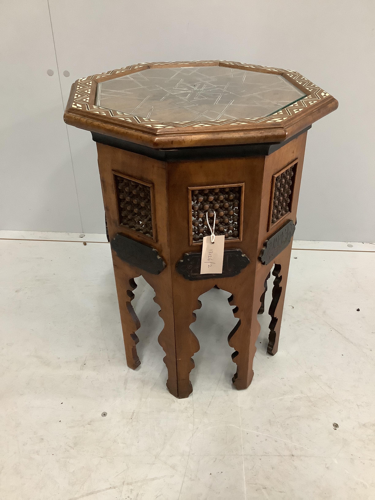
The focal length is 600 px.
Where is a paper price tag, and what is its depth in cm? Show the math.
Location: (212, 255)
Opposite edges: (209, 273), (215, 236)
Apparent size = √((215 - 209)² + (273 - 236)²) = 37 px
Real size ≈ 6.4 cm
Distance from the camera = focal length × real size / apparent size = 600 × 6.4 / 37 = 103.8 cm
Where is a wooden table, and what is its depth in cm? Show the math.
Location: (194, 181)
Opposite edges: (189, 393), (194, 63)
Apparent size = √((194 - 189)² + (393 - 63)²) = 330 px
Real size ≈ 56.5 cm
Distance from the camera = focal length × real size / apparent size = 600 × 56.5 / 330 = 102.7 cm
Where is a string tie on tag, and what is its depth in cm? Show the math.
Location: (210, 226)
Opposite edges: (207, 210), (213, 242)
Apparent size = √((213 - 207)² + (242 - 210)²) = 33 px
Real size ≈ 5.5 cm
Distance from the camera = focal length × real size / apparent size = 600 × 5.5 / 33 = 100.0 cm
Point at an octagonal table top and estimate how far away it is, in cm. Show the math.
Location: (196, 103)
Opposite edges: (68, 105), (336, 103)
Apparent size = √((336 - 68)² + (105 - 103)²) = 268 px
Real size ≈ 46.0 cm
Distance from the camera = focal length × real size / apparent size = 600 × 46.0 / 268 = 103.0 cm
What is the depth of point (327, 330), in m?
1.37
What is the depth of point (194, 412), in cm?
117.5
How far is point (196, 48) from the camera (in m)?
1.44
